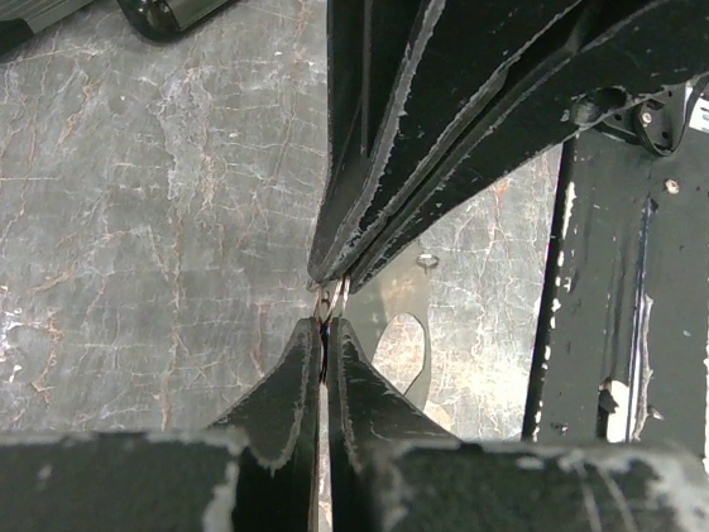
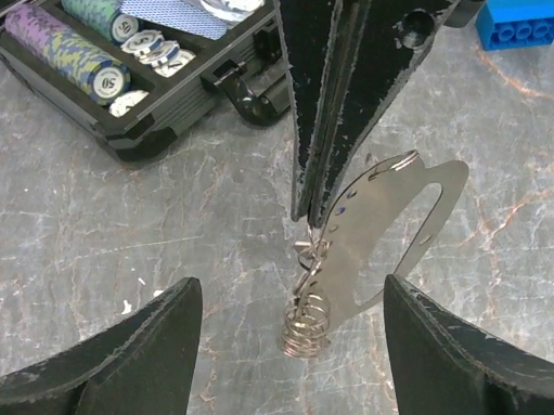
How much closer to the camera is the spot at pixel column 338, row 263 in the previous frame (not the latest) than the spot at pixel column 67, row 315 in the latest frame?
22 cm

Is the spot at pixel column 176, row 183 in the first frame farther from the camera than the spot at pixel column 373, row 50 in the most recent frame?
Yes

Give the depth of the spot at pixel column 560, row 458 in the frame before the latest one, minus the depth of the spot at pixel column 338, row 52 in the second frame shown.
-8 cm

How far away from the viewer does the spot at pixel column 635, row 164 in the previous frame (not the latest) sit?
41 cm

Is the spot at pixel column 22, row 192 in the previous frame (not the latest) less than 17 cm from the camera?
No

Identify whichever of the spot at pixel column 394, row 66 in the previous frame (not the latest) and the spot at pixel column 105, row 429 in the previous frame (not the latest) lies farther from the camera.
The spot at pixel column 105, row 429 in the previous frame (not the latest)

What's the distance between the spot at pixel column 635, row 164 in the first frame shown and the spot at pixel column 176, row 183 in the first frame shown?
33 cm

